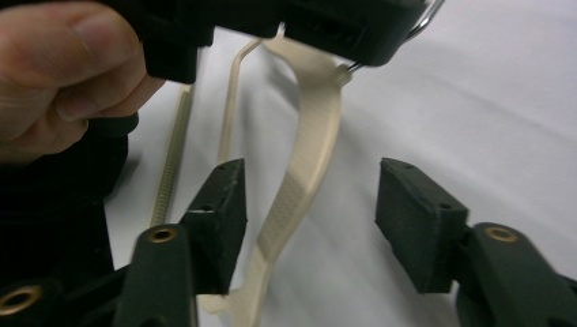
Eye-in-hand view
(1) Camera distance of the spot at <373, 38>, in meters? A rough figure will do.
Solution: 0.09
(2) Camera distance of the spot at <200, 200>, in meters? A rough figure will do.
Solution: 0.08
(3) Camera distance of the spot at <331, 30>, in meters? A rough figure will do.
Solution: 0.09
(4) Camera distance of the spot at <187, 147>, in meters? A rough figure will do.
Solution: 0.19
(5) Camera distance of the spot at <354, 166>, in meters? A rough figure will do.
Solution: 0.14
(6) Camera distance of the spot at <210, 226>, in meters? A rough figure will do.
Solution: 0.07
